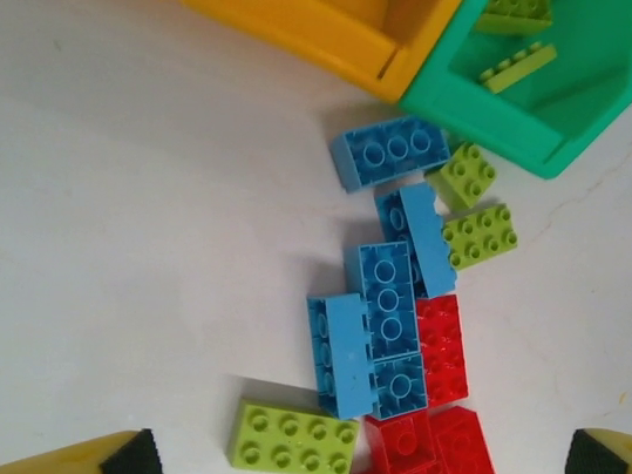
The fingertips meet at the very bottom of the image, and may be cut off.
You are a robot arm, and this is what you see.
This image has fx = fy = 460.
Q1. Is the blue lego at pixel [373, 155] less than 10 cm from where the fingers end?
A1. nope

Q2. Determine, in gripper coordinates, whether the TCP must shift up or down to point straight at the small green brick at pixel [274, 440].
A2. down

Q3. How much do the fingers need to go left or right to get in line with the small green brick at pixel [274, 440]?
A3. 4.1 cm left

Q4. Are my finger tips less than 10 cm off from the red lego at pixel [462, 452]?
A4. nope

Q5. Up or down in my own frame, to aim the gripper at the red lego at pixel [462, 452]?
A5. down

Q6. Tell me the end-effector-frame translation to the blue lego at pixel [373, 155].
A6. 0.9 cm right, then 2.3 cm up, then 19.6 cm forward

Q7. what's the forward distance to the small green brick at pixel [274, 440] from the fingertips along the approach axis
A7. 10.4 cm

